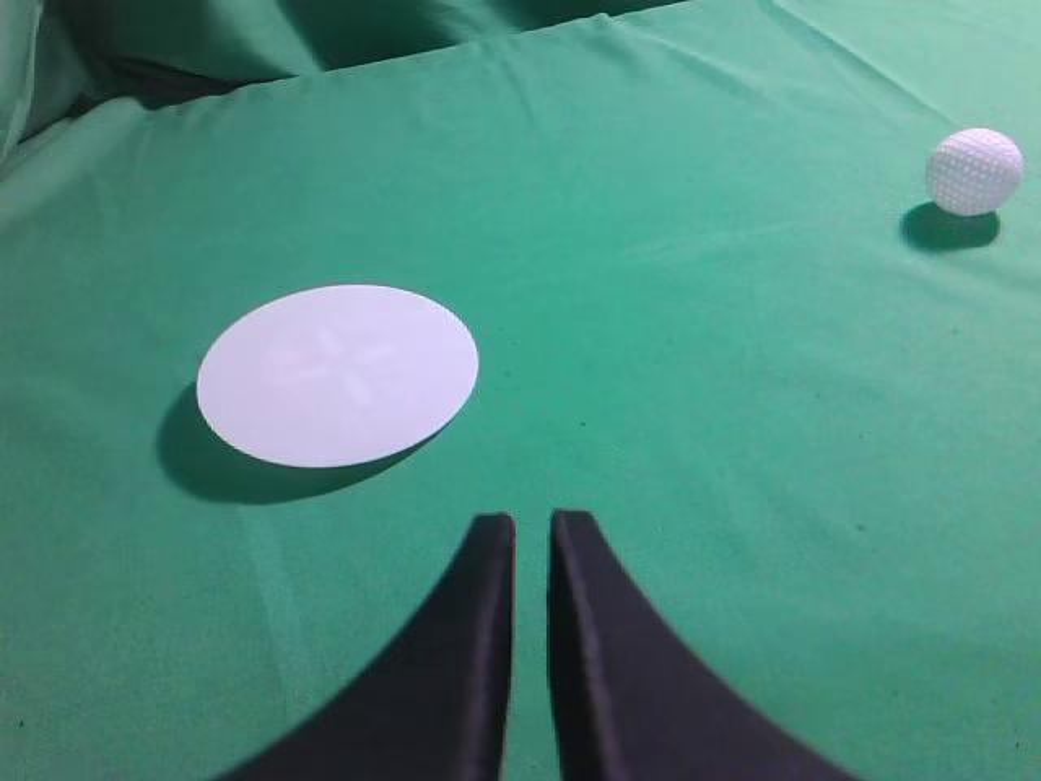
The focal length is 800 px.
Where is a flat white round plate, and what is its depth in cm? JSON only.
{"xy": [337, 371], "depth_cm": 34.2}
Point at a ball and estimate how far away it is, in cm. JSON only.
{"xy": [975, 170], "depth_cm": 36.1}
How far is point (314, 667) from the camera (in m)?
0.246
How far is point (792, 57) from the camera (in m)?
0.559
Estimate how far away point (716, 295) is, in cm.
36.5
